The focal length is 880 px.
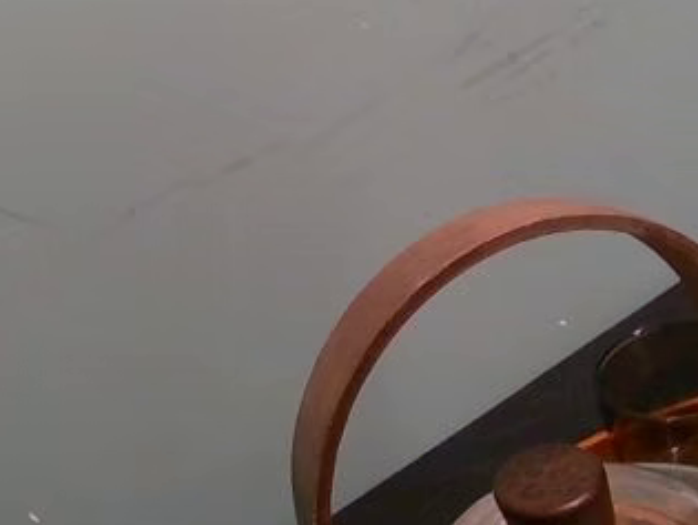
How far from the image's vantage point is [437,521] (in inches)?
15.84

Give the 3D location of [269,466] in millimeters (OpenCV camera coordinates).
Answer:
(-40, 99, 441)

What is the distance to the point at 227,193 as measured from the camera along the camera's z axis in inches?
15.66

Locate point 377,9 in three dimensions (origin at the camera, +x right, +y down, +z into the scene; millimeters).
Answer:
(13, -117, 400)

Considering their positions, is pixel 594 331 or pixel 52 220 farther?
pixel 594 331

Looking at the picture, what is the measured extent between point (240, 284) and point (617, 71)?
0.22m

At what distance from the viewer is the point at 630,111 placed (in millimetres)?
467

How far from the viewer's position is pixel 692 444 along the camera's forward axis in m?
0.33

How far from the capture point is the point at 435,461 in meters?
0.45

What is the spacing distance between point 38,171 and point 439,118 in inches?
7.45

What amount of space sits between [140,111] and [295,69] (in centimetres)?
7.3

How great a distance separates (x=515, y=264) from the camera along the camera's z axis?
0.45 m

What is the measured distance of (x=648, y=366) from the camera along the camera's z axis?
0.36 meters

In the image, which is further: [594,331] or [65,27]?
[594,331]

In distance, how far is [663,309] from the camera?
1.530ft

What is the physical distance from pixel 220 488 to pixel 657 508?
260 millimetres

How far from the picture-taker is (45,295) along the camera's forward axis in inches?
15.00

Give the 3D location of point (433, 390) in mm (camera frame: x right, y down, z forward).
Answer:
(41, 63, 452)

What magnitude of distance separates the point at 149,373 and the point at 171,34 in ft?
0.51

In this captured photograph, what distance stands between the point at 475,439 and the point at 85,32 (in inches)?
10.49
